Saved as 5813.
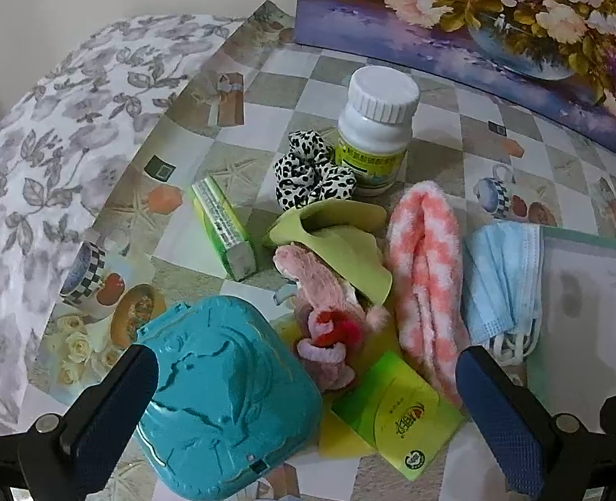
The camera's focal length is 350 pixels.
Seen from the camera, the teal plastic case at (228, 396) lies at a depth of 13.3cm.
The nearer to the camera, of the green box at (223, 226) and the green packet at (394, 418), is the green packet.
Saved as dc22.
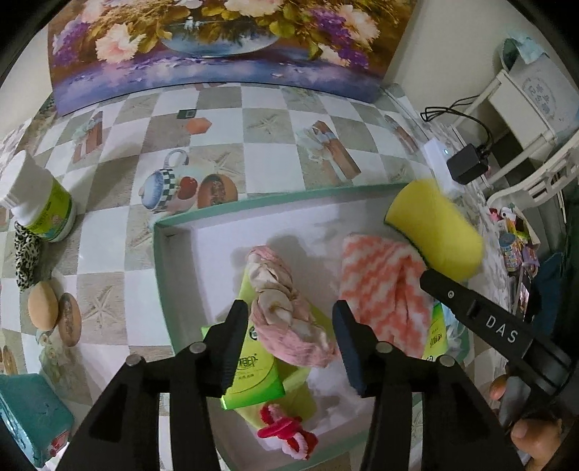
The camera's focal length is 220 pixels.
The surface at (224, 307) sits 17.0cm from the camera.
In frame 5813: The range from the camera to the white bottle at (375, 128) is 23.4cm.
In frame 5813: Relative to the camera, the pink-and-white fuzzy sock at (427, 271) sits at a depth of 21.4cm.
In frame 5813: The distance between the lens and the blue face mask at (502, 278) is 23.5cm.
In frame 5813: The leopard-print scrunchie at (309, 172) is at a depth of 27.2cm.
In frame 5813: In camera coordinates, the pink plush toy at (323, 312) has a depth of 16.6cm.
